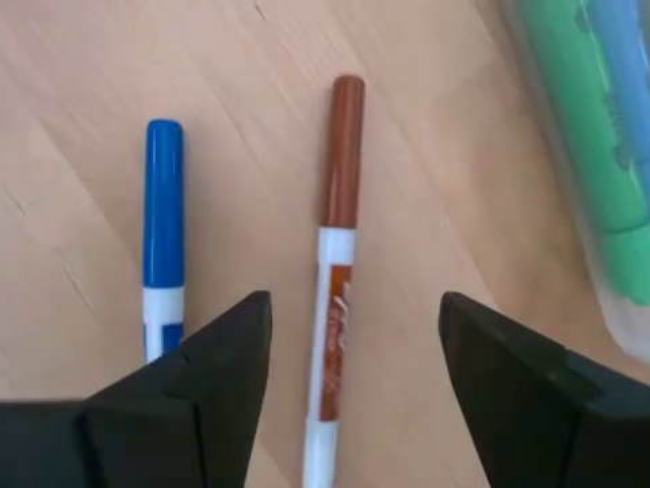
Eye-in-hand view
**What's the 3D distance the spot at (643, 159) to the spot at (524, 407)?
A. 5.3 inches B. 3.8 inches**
A.

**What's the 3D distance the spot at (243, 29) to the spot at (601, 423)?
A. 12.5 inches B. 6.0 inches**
B.

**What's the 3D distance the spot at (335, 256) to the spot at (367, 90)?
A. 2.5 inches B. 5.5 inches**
A.

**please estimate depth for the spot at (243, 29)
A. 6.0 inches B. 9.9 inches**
A.

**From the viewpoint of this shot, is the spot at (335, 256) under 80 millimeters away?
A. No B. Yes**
A.

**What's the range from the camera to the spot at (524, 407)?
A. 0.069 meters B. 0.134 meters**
A.

